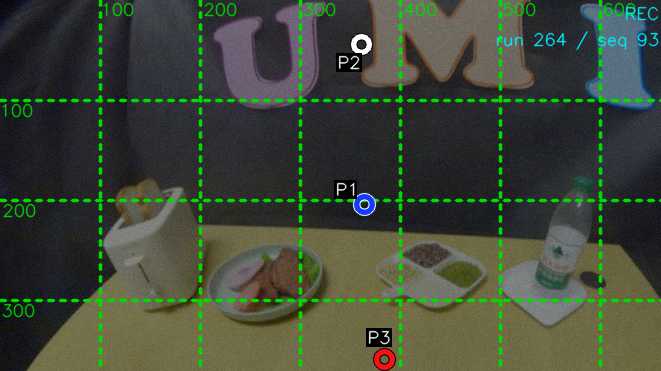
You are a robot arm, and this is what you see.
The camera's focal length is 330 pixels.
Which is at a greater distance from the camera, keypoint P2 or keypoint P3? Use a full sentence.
Of keypoint P2 and keypoint P3, the camera is farther from keypoint P2.

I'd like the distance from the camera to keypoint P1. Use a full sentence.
The camera sees keypoint P1 at a depth of 32.2 inches.

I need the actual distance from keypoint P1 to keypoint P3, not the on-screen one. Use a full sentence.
Between keypoint P1 and keypoint P3, the distance is 19.6 inches.

